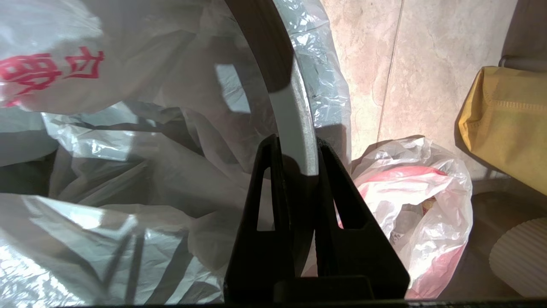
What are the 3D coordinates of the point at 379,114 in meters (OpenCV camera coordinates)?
(0.174, -0.064, 0.461)

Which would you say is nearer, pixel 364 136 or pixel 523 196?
pixel 364 136

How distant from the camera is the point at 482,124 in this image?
1.543 feet

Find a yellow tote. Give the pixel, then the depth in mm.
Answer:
(504, 124), 431 mm

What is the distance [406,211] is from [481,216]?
22.7 cm

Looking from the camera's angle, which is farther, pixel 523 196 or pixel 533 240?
pixel 523 196

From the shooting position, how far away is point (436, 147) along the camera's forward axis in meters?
0.470

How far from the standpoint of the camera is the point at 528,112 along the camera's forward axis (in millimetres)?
399

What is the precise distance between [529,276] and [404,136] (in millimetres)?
304

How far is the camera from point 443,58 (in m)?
0.451

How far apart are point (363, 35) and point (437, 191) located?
0.856 feet

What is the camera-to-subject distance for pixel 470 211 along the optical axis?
38.6 cm

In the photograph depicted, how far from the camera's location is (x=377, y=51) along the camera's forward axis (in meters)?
0.418

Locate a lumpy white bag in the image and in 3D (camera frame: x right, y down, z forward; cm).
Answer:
(410, 201), at (21.1, 7.7, 42.8)

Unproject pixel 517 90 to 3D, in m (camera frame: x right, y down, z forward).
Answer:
(0.367, -0.095, 0.413)

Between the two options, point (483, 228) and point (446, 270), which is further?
point (483, 228)

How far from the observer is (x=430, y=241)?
14.96 inches

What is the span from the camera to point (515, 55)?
0.480 metres

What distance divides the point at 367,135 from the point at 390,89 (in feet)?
0.276
